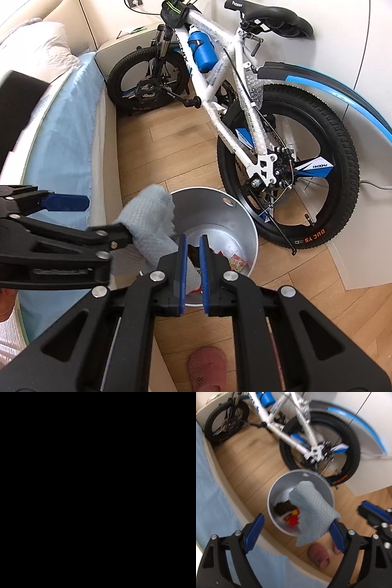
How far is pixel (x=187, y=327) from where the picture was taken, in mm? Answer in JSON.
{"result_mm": 468}
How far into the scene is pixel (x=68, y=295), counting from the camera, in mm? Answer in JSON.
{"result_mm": 172}
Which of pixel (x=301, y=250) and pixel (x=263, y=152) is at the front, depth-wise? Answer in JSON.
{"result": "pixel (x=263, y=152)"}
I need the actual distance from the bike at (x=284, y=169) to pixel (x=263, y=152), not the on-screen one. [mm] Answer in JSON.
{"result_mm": 60}
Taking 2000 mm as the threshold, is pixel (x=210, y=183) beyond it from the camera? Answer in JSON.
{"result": false}
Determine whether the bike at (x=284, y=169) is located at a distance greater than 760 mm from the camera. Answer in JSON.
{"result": false}
